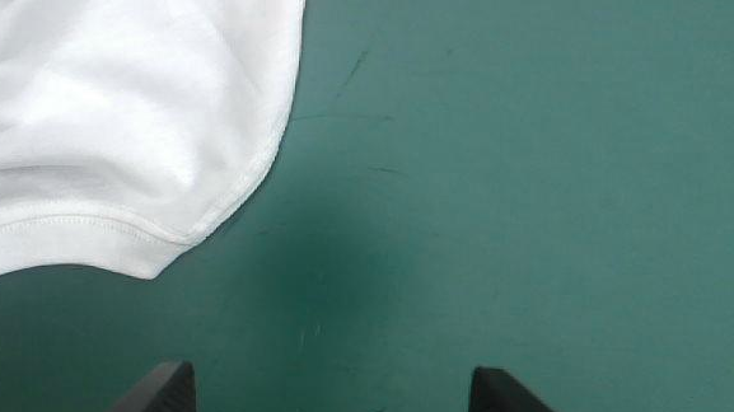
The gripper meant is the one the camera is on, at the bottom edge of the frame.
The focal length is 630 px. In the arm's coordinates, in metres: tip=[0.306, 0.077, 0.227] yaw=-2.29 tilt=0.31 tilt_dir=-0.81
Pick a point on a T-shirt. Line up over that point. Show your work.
T-shirt: pixel (104, 108)
Where the gripper would land: (317, 302)
Error right in the image ≈ -0.087 m
Error up in the image ≈ 0.078 m
Image right, in the arm's axes = (cos(yaw), sin(yaw)) = (cos(-2.29), sin(-2.29)) = (-0.659, -0.752)
Image up, in the arm's axes = (-sin(yaw), cos(yaw)) = (0.752, -0.659)
Move = error right × image right + error up × image up = -0.087 × (-0.659, -0.752) + 0.078 × (0.752, -0.659) = (0.116, 0.014) m
Target = tip + move = (0.306, 0.077) + (0.116, 0.014) = (0.422, 0.091) m
Distance to move = √(0.116² + 0.014²) = 0.117 m
Lined up to begin with (within 0.02 m)? 0.117 ≥ 0.02, so no
